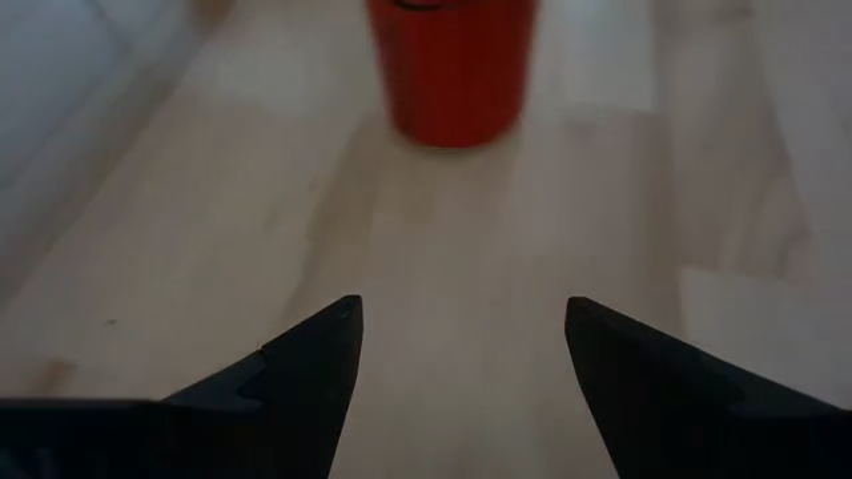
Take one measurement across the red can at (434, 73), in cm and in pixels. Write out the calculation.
Physical size: about 5.7 cm
Edge pixels: (384, 73), (526, 73)
Size in the image = 526 - 384 = 142 px
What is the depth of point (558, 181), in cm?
17.9
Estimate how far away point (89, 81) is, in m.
0.24
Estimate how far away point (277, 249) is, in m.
0.17
